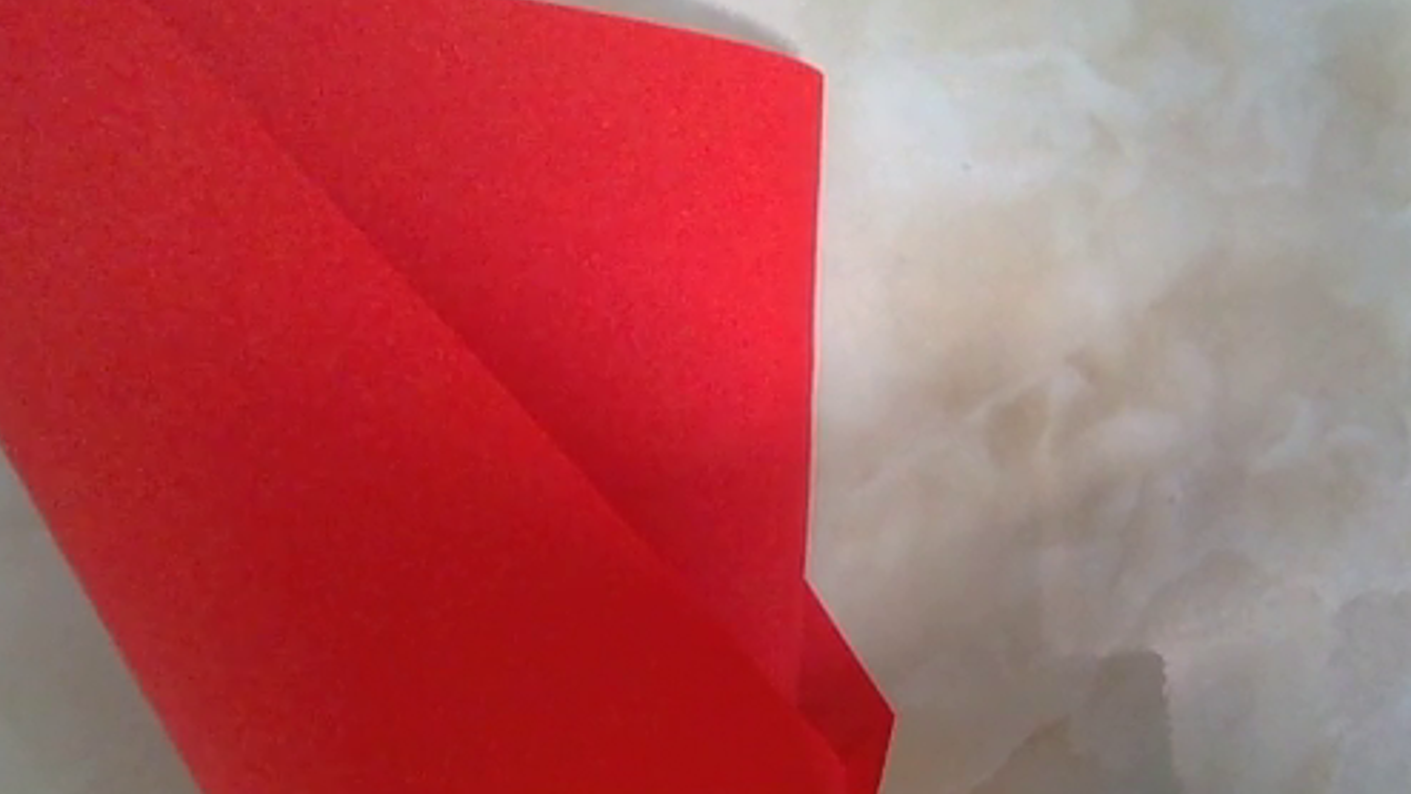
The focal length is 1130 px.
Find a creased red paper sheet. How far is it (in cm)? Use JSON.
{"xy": [504, 775], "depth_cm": 9.9}
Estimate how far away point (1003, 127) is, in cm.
12.0
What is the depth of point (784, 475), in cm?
11.1
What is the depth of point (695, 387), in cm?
10.4
